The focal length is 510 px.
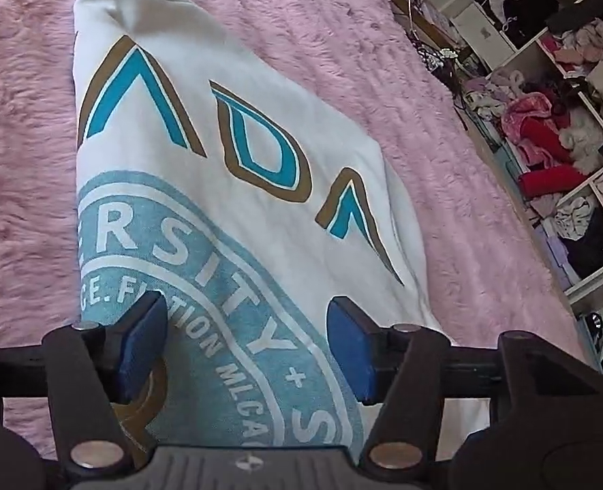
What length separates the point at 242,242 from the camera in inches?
8.07

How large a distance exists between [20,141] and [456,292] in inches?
14.46

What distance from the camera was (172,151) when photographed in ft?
0.698

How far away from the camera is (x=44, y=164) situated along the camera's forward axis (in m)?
0.191

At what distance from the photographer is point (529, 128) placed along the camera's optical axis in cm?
213.0

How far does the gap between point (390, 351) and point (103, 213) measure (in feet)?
0.376

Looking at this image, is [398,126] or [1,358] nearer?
[1,358]

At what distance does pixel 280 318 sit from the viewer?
192mm

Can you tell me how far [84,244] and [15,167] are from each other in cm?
5.0

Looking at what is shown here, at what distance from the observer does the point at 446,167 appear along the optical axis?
60.6 cm

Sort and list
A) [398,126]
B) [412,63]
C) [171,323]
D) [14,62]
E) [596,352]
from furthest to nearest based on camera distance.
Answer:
1. [596,352]
2. [412,63]
3. [398,126]
4. [14,62]
5. [171,323]

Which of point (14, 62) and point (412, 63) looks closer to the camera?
point (14, 62)

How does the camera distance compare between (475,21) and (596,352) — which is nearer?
(596,352)

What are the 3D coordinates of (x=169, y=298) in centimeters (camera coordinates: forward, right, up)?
(15.9, -4.2, -1.7)

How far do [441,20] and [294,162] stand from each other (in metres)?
1.520

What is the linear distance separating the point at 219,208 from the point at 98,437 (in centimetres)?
15.4

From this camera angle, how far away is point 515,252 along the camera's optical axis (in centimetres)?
64.8

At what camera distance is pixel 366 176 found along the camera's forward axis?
1.160 feet

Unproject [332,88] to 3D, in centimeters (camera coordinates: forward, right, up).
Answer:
(49.3, 3.2, 15.5)

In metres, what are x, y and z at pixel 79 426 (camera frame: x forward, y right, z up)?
(0.066, -0.031, -0.027)

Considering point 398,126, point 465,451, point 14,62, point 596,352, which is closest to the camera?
point 465,451

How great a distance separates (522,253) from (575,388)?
0.648 metres

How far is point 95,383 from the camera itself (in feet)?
0.256
